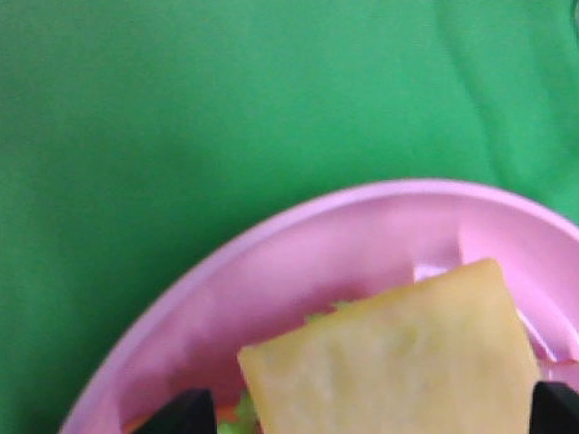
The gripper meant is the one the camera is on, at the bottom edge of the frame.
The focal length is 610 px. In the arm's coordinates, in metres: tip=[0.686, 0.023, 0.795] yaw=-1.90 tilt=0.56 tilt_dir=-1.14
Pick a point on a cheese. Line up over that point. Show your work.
Cheese: at (392, 403)
Where the gripper would land: (309, 396)
Error right in the picture: about 0.022 m
Error up in the picture: about -0.004 m
Picture right, in the arm's axes = (cos(yaw), sin(yaw)) = (cos(-1.90), sin(-1.90)) = (-0.323, -0.946)
Picture up, in the arm's axes = (-sin(yaw), cos(yaw)) = (0.946, -0.323)
Move = error right * picture right + error up * picture up = 0.022 * (-0.323, -0.946) + (-0.004) * (0.946, -0.323) = (-0.011, -0.020) m
Goal = tip + move = (0.686, 0.023) + (-0.011, -0.020) = (0.675, 0.003) m
Length of the move = sqrt((-0.011)^2 + (-0.020)^2) = 0.023 m
Lined up to begin with (within 0.02 m)? 0.023 >= 0.02, so no
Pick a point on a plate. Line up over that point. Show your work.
Plate: at (353, 242)
Where the gripper would land: (309, 396)
Error right in the picture: about 0.018 m
Error up in the picture: about 0.039 m
Picture right, in the arm's axes = (cos(yaw), sin(yaw)) = (cos(-1.90), sin(-1.90)) = (-0.323, -0.946)
Picture up, in the arm's axes = (-sin(yaw), cos(yaw)) = (0.946, -0.323)
Move = error right * picture right + error up * picture up = 0.018 * (-0.323, -0.946) + 0.039 * (0.946, -0.323) = (0.031, -0.030) m
Goal = tip + move = (0.686, 0.023) + (0.031, -0.030) = (0.717, -0.007) m
Length of the move = sqrt(0.031^2 + (-0.030)^2) = 0.043 m
Lined up to begin with (within 0.02 m)? 0.043 >= 0.02, so no
